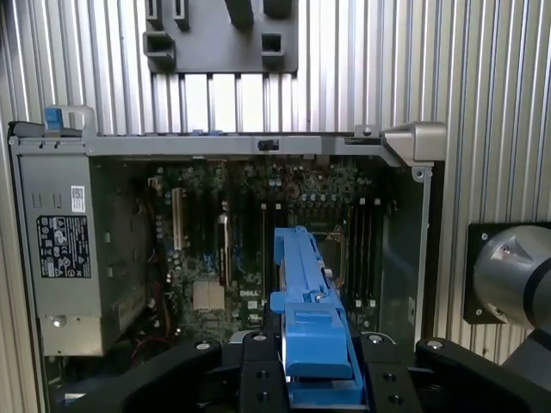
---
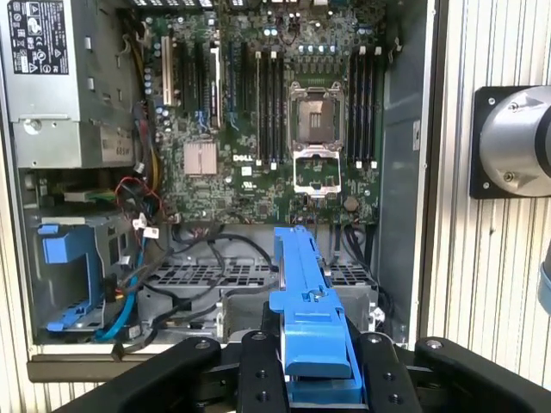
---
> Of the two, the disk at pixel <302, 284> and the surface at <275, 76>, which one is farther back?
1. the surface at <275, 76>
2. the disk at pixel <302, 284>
1
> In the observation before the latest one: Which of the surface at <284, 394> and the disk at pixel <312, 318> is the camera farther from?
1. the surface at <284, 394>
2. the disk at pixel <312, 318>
2
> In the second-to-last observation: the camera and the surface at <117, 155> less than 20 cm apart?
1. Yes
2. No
2
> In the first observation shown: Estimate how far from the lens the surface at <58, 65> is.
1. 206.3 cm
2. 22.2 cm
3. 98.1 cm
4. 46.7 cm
4
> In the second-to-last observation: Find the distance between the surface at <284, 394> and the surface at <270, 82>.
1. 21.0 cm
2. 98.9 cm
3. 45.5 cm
3
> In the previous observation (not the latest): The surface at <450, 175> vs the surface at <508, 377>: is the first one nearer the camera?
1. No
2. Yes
1
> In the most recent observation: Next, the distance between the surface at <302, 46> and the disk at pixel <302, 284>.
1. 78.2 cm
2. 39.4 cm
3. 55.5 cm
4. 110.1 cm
2
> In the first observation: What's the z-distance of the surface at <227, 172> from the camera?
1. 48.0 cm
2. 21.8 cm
1
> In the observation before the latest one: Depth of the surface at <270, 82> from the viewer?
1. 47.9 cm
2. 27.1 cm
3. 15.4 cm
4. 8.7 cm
1
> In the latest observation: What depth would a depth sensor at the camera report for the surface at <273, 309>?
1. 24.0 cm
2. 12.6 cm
2
